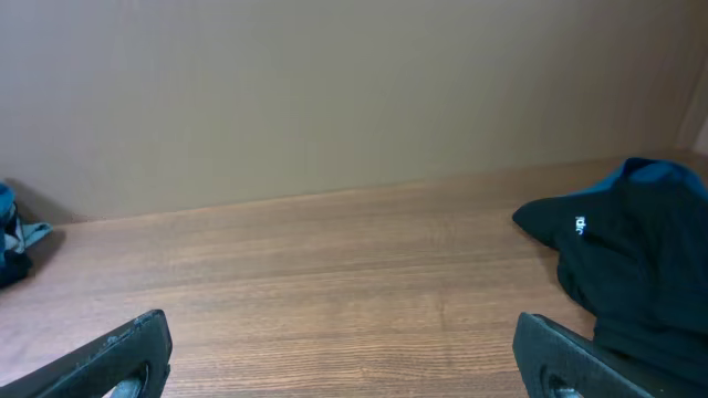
Q: What depth does the camera see the spot at x=395, y=42 at in cm? A rough figure will do. Tell me briefly.
A: Maybe 52 cm.
Q: Depth check: is the spot at x=407, y=194 in front of the point at x=628, y=257 from the camera's point of view? (Y/N)
A: N
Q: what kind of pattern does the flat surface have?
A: brown wood grain
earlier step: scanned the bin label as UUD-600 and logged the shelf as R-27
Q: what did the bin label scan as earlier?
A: the bin label scanned as UUD-600.
Q: I'd like the distance from the camera to the spot at x=600, y=320. [cm] A rough figure will do. Tell me briefly.
A: Roughly 30 cm.
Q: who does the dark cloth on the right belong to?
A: i can't tell who owns it from a photo.
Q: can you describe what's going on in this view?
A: a wood-grain surface sits in front of a plain, pale wall, and its middle is empty. there's a crumpled dark cloth with some blue on the right, and a bit of blue and dark fabric at the left edge. two dark gripper fingers poke in from the bottom.
